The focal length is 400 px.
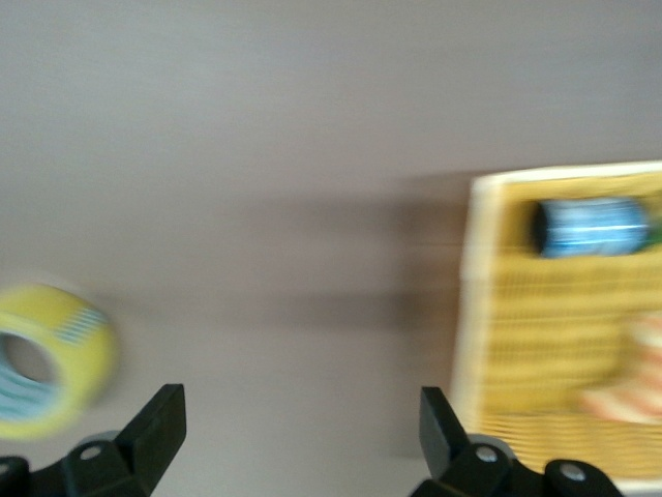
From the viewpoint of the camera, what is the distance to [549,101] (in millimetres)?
322

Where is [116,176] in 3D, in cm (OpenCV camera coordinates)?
(-17.2, -5.8, 31.5)

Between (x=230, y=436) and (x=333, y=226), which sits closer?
(x=333, y=226)

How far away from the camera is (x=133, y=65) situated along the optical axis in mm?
295

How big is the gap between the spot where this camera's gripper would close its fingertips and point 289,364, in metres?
0.211

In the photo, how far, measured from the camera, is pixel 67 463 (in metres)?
0.101

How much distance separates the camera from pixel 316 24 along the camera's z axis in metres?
0.295

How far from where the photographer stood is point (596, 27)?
0.310 m

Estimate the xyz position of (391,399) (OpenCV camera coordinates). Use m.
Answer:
(0.056, 0.144, 0.385)

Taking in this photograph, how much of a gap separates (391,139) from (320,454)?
0.308 meters

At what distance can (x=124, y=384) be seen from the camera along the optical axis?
0.363 meters

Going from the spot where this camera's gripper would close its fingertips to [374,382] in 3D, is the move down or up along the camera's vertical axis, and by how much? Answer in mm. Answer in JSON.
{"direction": "down", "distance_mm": 66}

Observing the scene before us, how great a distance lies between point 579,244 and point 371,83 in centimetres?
20.0

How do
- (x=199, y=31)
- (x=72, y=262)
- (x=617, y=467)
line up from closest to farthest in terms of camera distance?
(x=199, y=31) < (x=72, y=262) < (x=617, y=467)

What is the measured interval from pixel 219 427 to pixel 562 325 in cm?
33.9

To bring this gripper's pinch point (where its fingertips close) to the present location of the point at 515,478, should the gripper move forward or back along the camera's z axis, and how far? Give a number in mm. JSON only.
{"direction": "back", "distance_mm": 64}

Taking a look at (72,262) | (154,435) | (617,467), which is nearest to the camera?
(154,435)

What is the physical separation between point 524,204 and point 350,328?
17.9 centimetres

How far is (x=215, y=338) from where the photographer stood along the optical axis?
0.356 metres

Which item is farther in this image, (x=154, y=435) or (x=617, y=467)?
(x=617, y=467)

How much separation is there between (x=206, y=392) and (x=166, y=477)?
0.106m

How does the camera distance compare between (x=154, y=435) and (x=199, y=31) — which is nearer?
(x=154, y=435)

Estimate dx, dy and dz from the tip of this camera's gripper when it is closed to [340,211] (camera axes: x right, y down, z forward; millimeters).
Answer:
(17, -92, 169)

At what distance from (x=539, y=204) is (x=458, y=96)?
0.344ft

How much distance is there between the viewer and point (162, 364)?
1.183ft

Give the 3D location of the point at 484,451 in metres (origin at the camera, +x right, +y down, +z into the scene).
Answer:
(0.040, 0.053, 0.104)

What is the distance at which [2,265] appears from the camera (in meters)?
0.328
